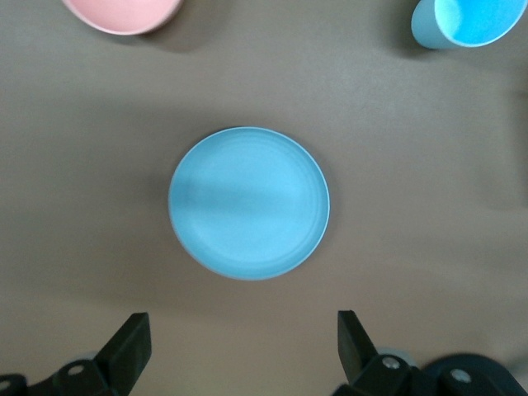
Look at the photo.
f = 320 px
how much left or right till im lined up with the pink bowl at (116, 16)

left 0.151 m

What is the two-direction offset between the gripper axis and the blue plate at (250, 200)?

left 0.007 m, up 0.029 m

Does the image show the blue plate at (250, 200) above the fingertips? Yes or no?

yes

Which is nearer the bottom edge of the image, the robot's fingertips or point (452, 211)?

the robot's fingertips

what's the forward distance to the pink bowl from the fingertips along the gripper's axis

roughly 0.213 m

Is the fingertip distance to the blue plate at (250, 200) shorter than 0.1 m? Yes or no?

no

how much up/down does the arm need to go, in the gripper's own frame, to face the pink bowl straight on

up 0.237 m

